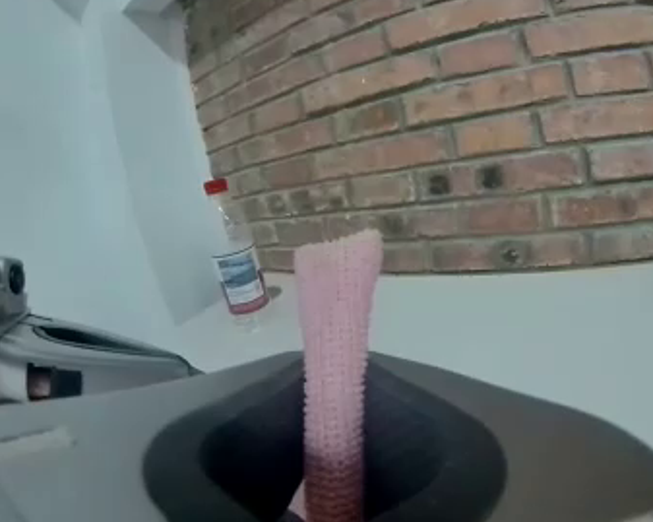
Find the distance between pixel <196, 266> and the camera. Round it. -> Approximately 66 cm.
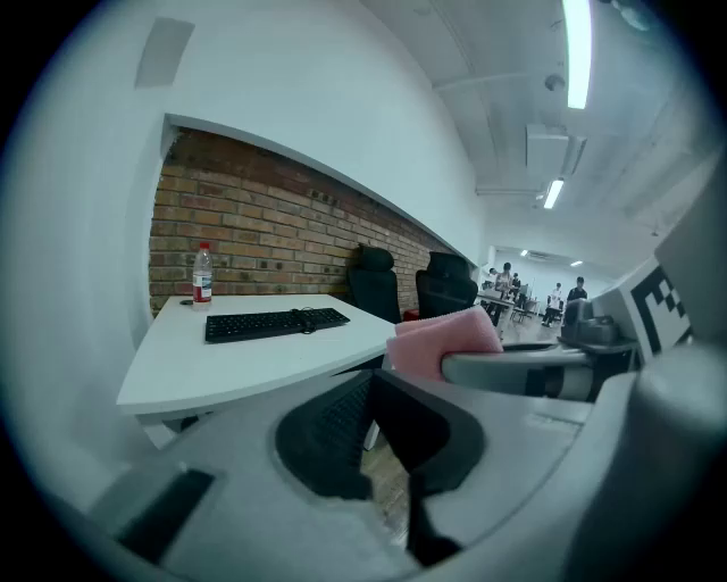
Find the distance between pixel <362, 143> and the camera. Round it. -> Approximately 80 cm.
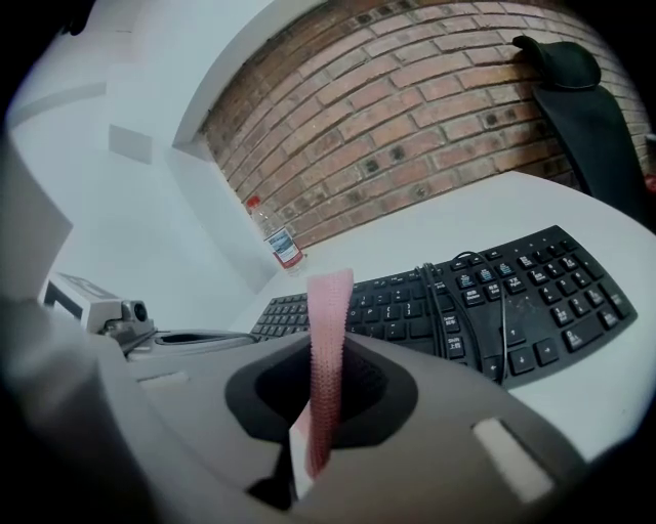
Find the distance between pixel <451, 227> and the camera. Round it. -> Approximately 23 cm.
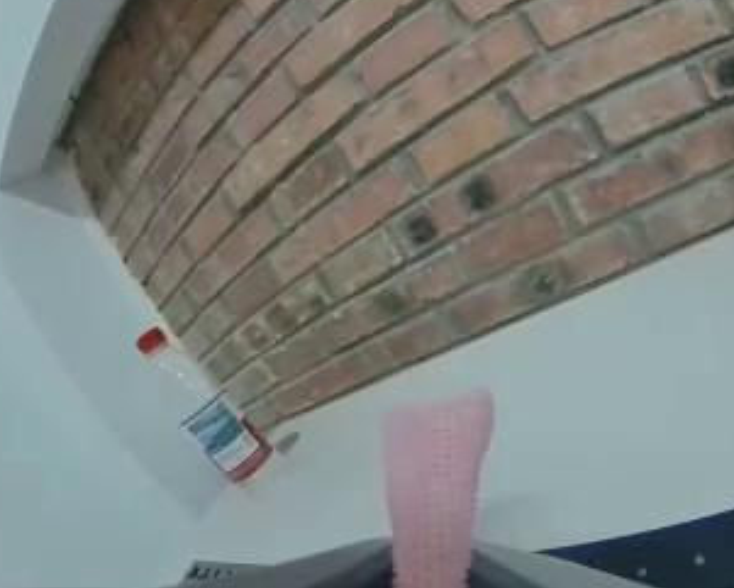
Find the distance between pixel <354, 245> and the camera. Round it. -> Approximately 47 cm.
